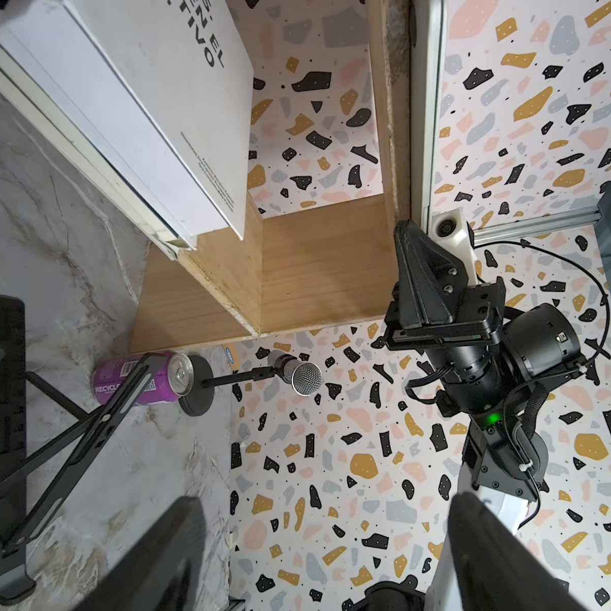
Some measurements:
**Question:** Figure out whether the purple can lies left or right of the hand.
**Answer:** Left.

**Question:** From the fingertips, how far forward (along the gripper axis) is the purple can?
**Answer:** 29.6 cm.

